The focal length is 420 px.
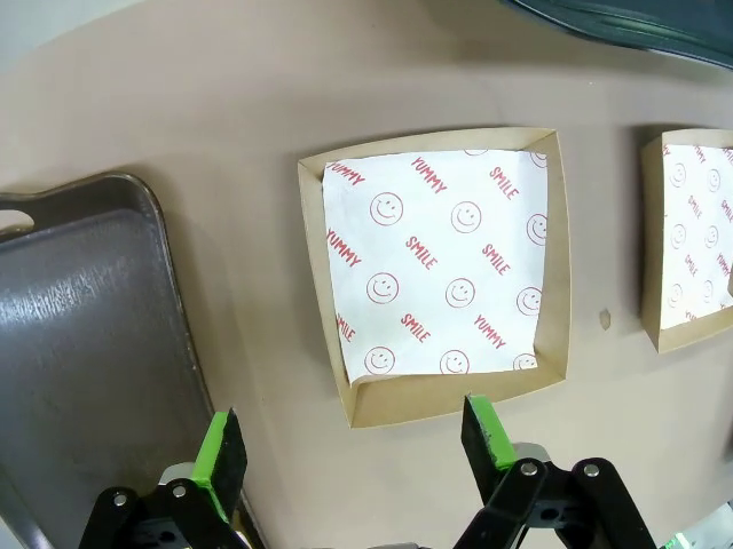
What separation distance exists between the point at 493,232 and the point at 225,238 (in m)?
0.150

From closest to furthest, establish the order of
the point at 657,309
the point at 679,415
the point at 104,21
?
the point at 104,21 → the point at 657,309 → the point at 679,415

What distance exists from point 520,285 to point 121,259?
0.235m

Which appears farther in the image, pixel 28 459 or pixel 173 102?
pixel 28 459

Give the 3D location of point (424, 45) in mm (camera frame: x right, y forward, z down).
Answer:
(36, 201, -130)

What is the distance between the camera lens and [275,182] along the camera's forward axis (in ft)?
0.704

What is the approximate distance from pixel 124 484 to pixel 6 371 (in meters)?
0.126

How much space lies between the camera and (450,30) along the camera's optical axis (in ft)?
0.653

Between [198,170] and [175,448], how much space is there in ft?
0.595

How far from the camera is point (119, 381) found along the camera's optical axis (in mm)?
233

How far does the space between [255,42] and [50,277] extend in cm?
19.0

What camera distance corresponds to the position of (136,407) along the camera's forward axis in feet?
0.781

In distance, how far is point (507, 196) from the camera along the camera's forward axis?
8.66 inches

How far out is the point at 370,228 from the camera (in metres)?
0.221

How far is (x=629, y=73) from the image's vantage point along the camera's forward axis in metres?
0.209

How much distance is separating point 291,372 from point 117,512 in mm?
168

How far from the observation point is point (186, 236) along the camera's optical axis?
0.218 m

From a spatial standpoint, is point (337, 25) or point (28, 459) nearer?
point (337, 25)

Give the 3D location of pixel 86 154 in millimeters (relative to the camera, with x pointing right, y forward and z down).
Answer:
(-161, 200, -75)

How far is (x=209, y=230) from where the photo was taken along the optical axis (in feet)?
0.716

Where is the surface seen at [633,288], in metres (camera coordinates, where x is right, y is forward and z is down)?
(0.192, 0.247, 0.004)

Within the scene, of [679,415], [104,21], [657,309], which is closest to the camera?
[104,21]

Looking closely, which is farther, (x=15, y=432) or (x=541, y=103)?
(x=15, y=432)
